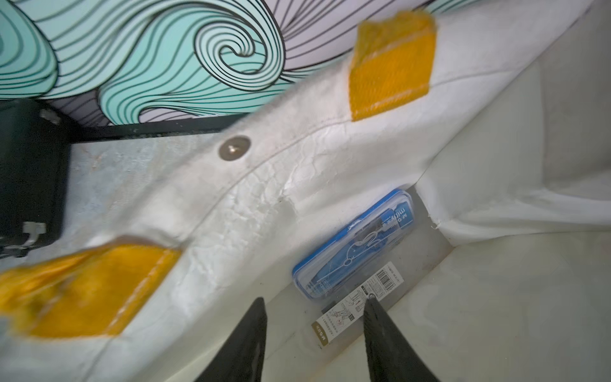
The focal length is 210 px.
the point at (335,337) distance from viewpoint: 23.2cm.
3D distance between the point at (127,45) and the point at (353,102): 31.6cm.
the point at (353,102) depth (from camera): 9.3cm.
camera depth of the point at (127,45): 25.7cm.
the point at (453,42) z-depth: 8.8cm.
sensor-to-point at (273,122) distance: 8.5cm.
